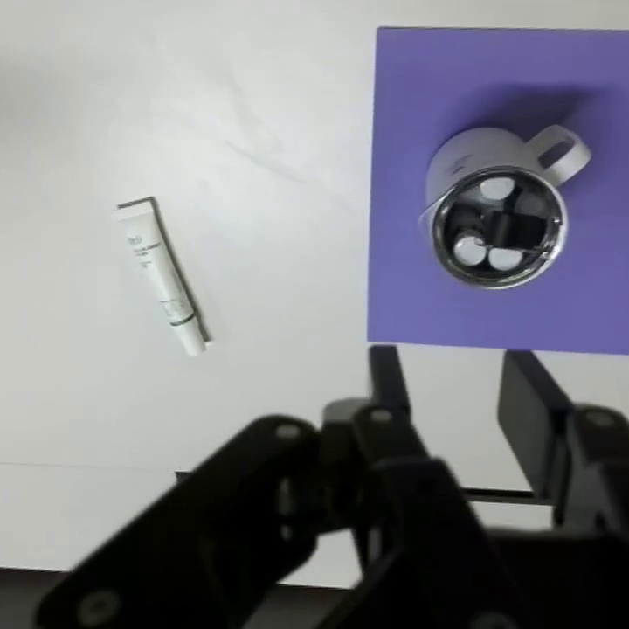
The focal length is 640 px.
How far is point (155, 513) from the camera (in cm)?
9.6
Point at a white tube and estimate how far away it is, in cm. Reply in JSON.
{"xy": [160, 279], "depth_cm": 54.1}
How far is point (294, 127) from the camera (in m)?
0.484
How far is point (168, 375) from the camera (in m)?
0.616
